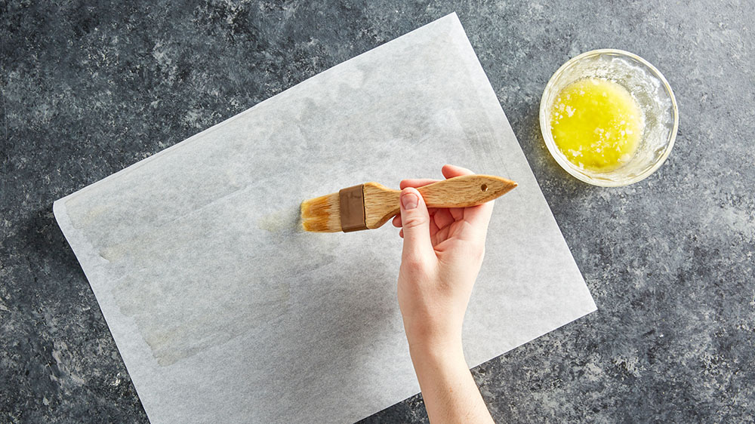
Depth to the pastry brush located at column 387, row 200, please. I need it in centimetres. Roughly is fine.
56 centimetres
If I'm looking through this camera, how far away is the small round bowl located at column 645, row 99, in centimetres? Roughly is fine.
63 centimetres
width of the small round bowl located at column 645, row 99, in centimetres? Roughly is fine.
13 centimetres
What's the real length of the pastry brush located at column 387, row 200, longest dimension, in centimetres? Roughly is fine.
18 centimetres
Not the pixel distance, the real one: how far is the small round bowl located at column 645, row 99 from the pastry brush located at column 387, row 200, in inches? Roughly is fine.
11 inches
